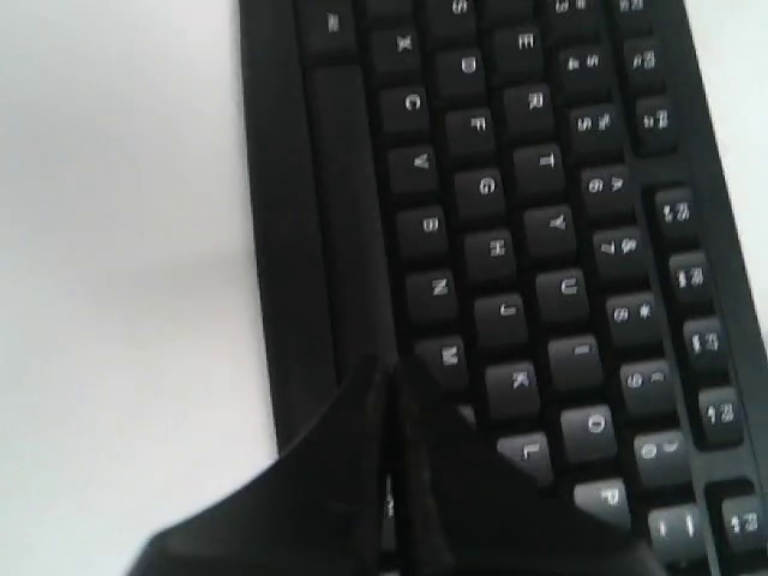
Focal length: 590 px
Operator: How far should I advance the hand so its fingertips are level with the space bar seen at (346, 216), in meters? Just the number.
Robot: 0.068
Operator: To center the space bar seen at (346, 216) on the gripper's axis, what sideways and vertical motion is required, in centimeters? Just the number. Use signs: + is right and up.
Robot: -1.2, 2.6
